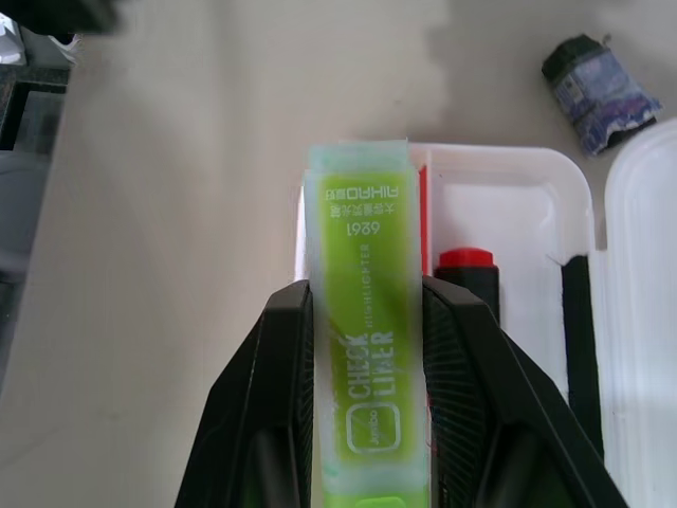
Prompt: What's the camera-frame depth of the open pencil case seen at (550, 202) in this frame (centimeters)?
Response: 13.7

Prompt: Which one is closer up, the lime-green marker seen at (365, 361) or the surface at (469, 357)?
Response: surface at (469, 357)

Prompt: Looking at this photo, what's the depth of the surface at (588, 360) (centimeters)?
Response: 12.1

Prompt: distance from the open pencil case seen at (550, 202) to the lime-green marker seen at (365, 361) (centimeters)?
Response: 9.0

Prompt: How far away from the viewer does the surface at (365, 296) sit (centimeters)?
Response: 8.9

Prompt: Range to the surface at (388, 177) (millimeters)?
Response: 90

